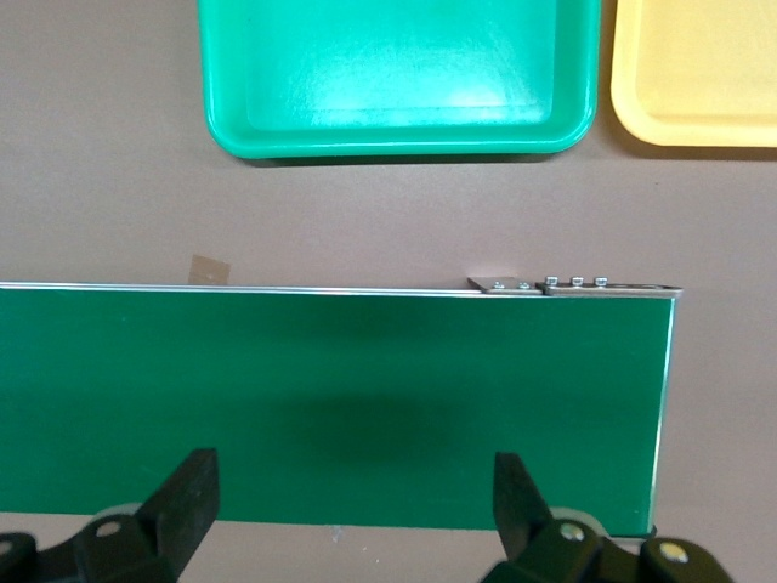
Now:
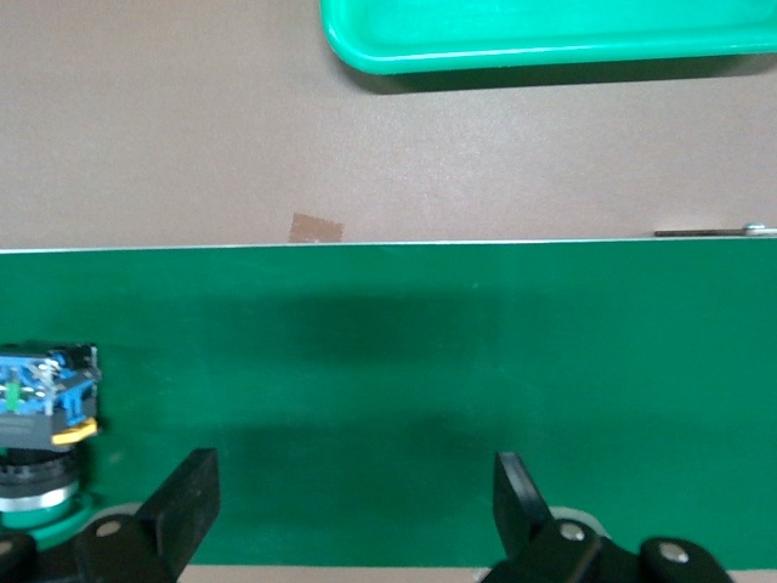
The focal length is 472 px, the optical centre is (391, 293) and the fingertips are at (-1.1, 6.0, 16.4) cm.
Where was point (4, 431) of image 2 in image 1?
out of view
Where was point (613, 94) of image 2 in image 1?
[432, 173]
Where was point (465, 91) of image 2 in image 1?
[321, 167]
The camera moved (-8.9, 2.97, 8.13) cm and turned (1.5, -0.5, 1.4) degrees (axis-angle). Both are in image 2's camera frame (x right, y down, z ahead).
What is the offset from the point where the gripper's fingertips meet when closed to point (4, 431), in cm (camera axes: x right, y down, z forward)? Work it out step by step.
Match in image 1: out of view, so can't triangulate
Depth ≈ 18.7 cm
Right of the camera ≈ -15.6 cm
Down from the camera ≈ 5.6 cm
From the fingertips = (right, down, depth) - fingertips = (-15.6, 5.6, 18.7) - (-1.1, 6.0, 16.4) = (-14.5, -0.4, 2.3) cm
Between the fingers? no
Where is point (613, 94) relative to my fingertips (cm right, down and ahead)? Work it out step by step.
Match in image 1: (432, 173)
Lens distortion: small
Corrected for the turn = (432, 173) rotated by (-1.5, 0.5, -1.4) degrees = (433, 185)
Shift in x = 433 - 613 = -180 px
Pixels from centre = 433 - 391 = 42 px
Depth = (focal length · move right - pixels from centre · move ahead) / shift = (472 · (-8.9) - 42 · 8.13) / (-180) = (-4200.8 - 341.46) / (-180) = -4542.26 / (-180) = 25.2 cm
Right of the camera ≈ 12.0 cm
Down from the camera ≈ -10.8 cm
From the fingertips = (right, down, depth) - fingertips = (12.0, -10.8, 25.2) - (-1.1, 6.0, 16.4) = (13.1, -16.8, 8.8) cm
Between the fingers? no
